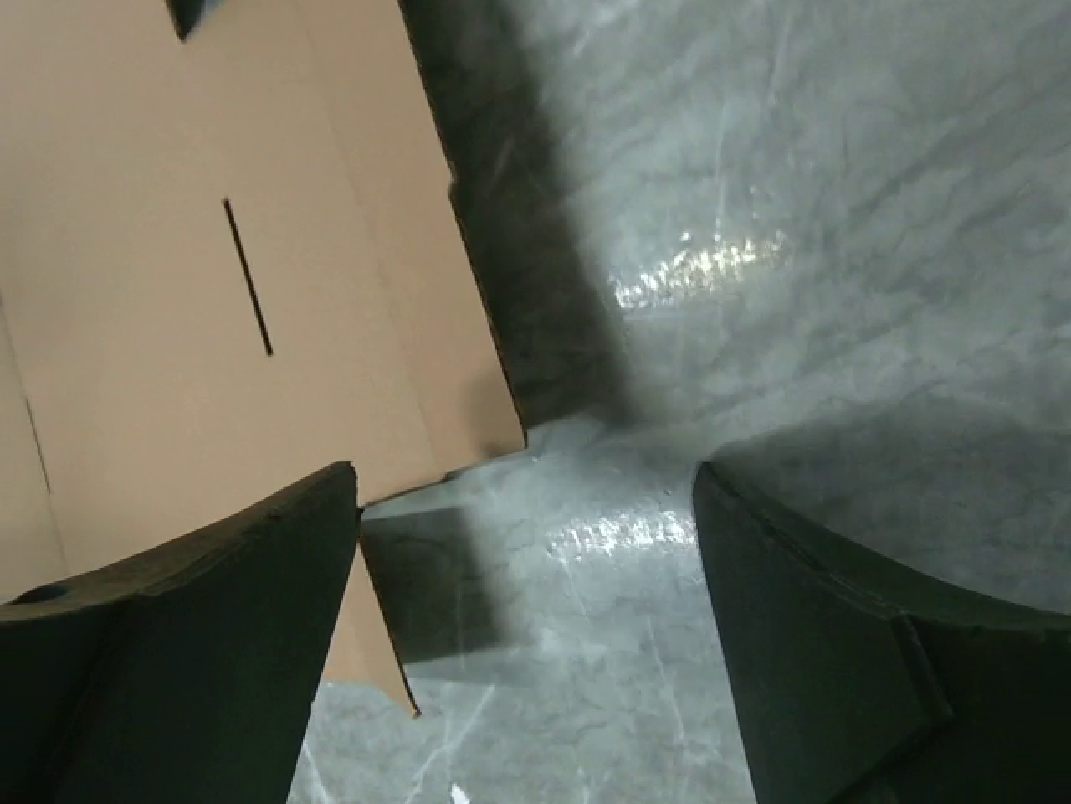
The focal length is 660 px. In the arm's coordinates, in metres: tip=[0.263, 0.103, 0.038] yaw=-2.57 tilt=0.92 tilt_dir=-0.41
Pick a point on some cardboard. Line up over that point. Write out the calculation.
Cardboard: at (243, 309)
Spot straight below the gripper: (588, 456)
Gap right in the image ≈ -0.154 m
Gap up in the image ≈ 0.036 m
Image right, in the arm's axes = (cos(yaw), sin(yaw)) = (cos(-2.57), sin(-2.57)) = (-0.841, -0.541)
Image up, in the arm's axes = (-sin(yaw), cos(yaw)) = (0.541, -0.841)
Move = gap right * image right + gap up * image up = -0.154 * (-0.841, -0.541) + 0.036 * (0.541, -0.841) = (0.149, 0.053) m
New position = tip + move = (0.263, 0.103) + (0.149, 0.053) = (0.412, 0.156) m
Distance to move = sqrt(0.149^2 + 0.053^2) = 0.158 m
Already lined up (within 0.02 m)? 0.158 >= 0.02, so no
